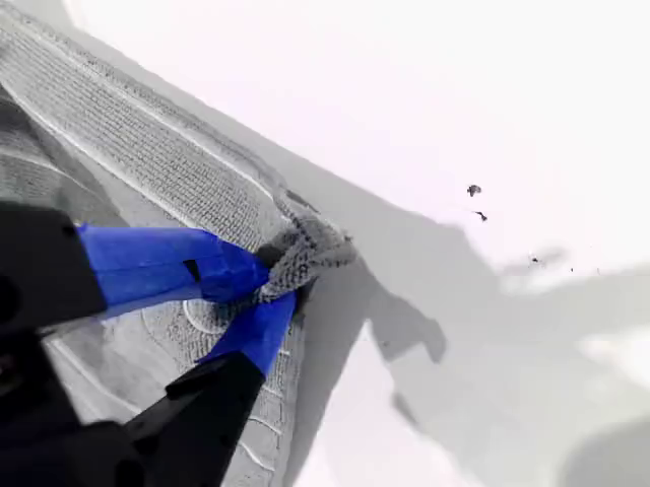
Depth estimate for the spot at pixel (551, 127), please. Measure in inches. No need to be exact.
Approximately 5 inches.

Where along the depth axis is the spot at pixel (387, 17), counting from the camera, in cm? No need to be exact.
Roughly 13 centimetres from the viewpoint.

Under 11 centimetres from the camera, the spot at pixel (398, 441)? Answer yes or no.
no

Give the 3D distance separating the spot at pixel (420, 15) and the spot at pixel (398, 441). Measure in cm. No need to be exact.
Approximately 15 centimetres.

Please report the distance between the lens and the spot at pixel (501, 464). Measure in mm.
Its depth is about 160 millimetres.

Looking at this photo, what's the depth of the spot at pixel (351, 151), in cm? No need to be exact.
Depth: 15 centimetres.

